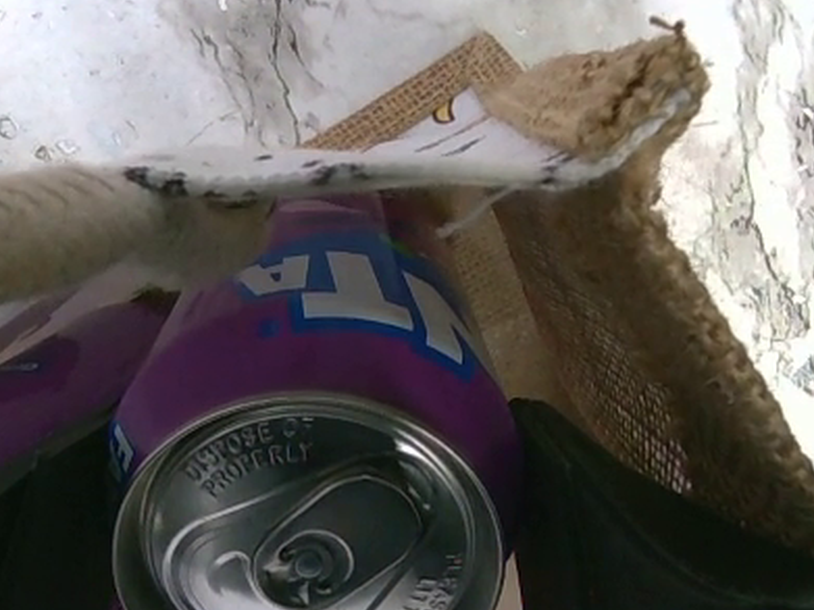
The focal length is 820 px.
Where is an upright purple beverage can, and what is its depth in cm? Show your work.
Location: (315, 346)
Edges: (115, 458), (519, 451)
Size in the image = √((519 − 115)² + (458 − 451)²) = 404 px
True size ≈ 5.7 cm
Depth = focal length × true size ÷ size in the image = 820 × 5.7 ÷ 404 = 11.6 cm
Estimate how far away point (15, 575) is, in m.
0.09
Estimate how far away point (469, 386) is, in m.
0.11
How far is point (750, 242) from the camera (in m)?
0.22
